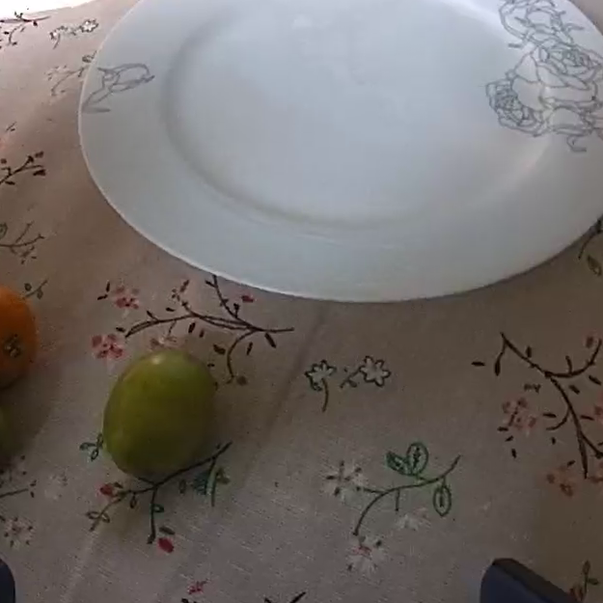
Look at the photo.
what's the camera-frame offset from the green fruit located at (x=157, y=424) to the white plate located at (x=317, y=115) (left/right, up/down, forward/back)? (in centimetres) Right: 4.8 centimetres / up: 10.7 centimetres / forward: 6.2 centimetres
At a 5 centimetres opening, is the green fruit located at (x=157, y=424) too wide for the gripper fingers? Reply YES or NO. NO
